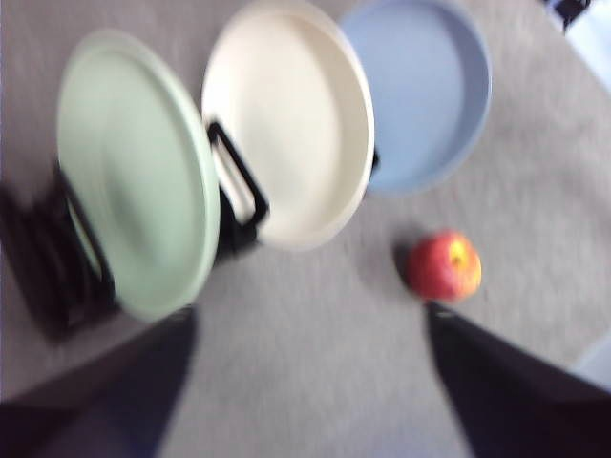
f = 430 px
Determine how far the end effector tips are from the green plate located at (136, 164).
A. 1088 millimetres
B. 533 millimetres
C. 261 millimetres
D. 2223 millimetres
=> C.
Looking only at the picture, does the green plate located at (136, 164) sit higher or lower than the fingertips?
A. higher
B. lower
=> A.
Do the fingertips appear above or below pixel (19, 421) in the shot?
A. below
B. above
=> B.
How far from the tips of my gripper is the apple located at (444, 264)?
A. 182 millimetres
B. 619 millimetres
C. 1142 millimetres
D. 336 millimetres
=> D.
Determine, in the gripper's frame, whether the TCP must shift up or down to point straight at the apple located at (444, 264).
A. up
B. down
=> B.
